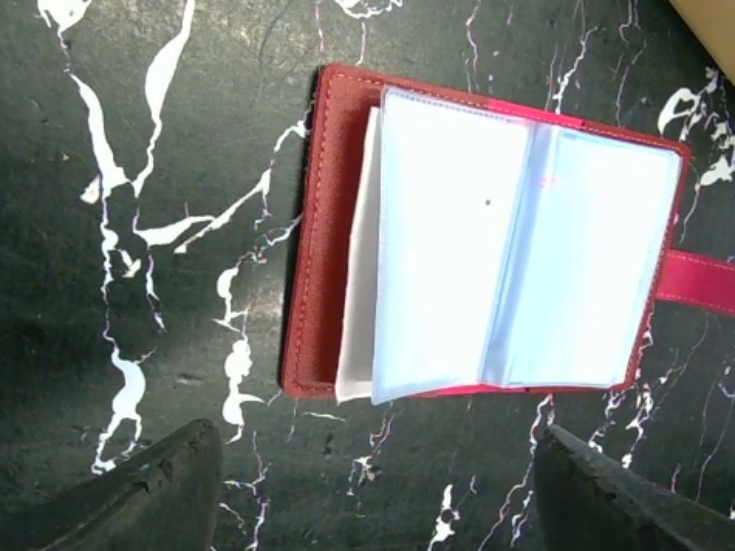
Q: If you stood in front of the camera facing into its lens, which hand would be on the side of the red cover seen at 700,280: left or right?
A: left
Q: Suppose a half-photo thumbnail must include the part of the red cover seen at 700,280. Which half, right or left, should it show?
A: right
